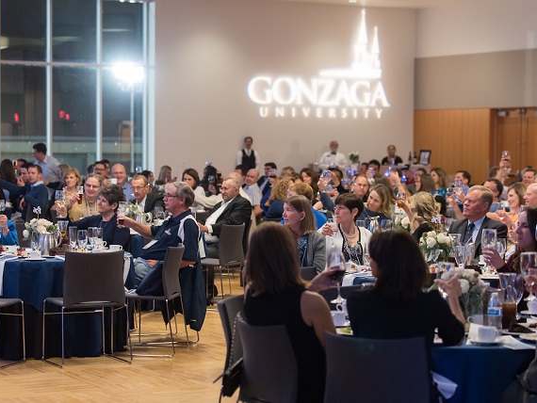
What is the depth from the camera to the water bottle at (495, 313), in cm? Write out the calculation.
Edge pixels: (498, 289), (498, 331)
Real size across the line of sight ~ 20.5 cm
Apparent size = 331 - 289 = 42 px
Focal length ~ 970 px
Distance = focal length * real size / apparent size = 970 * 20.5 / 42 = 473.5 cm
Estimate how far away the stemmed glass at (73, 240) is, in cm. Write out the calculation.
Edge pixels: (73, 226), (72, 250)
Real size across the line of sight ~ 19.5 cm
Apparent size = sqrt((73 - 72)**2 + (250 - 226)**2) = 24 px
Distance = focal length * real size / apparent size = 970 * 19.5 / 24 = 788.1 cm
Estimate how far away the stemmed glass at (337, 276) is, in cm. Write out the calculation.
Edge pixels: (334, 246), (340, 303)
Real size across the line of sight ~ 28.5 cm
Apparent size = sqrt((340 - 334)**2 + (303 - 246)**2) = 57 px
Distance = focal length * real size / apparent size = 970 * 28.5 / 57 = 485.0 cm
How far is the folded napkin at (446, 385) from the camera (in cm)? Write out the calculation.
Edge pixels: (431, 372), (457, 387)
Real size across the line of sight ~ 12.7 cm
Apparent size = sqrt((457 - 431)**2 + (387 - 372)**2) = 30 px
Distance = focal length * real size / apparent size = 970 * 12.7 / 30 = 410.6 cm
